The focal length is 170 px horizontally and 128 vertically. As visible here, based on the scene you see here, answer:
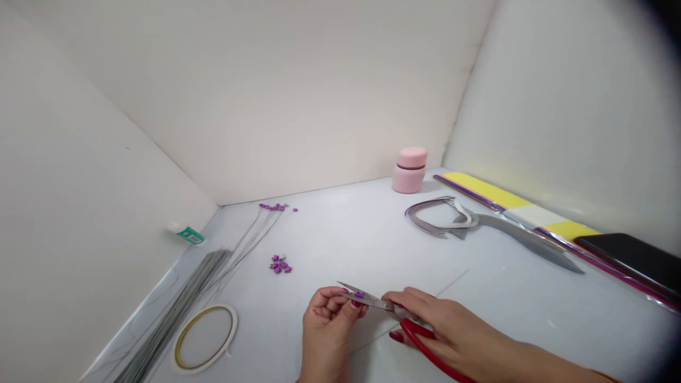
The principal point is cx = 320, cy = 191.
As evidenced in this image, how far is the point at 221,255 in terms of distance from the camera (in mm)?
386

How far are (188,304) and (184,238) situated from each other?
18.0 cm

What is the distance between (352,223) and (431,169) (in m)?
0.440

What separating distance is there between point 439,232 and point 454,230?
50mm

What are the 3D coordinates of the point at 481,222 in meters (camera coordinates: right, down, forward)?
(0.362, 0.091, 0.372)

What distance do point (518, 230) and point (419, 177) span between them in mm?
244

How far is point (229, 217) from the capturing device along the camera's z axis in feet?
1.687

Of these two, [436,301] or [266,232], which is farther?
[266,232]

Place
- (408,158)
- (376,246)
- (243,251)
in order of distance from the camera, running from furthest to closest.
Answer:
1. (408,158)
2. (243,251)
3. (376,246)

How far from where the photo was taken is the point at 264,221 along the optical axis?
0.477 meters

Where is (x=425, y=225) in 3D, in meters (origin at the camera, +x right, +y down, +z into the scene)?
(0.234, 0.101, 0.370)

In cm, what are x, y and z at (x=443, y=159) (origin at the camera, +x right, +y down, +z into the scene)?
(44.4, -15.4, 59.6)

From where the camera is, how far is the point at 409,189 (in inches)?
19.34

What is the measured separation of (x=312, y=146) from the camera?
1.976 ft

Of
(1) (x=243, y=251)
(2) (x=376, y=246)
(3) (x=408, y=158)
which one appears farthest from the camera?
(3) (x=408, y=158)

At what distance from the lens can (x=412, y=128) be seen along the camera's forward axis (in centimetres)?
59.1

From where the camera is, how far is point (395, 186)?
0.500 m

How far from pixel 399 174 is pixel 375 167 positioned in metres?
0.150

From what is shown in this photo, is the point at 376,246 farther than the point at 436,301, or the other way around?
the point at 376,246

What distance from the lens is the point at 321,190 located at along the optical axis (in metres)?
0.587

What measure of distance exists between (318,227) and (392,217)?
18.9 centimetres

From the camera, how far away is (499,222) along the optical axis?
0.363m

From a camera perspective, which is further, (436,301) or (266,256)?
(266,256)
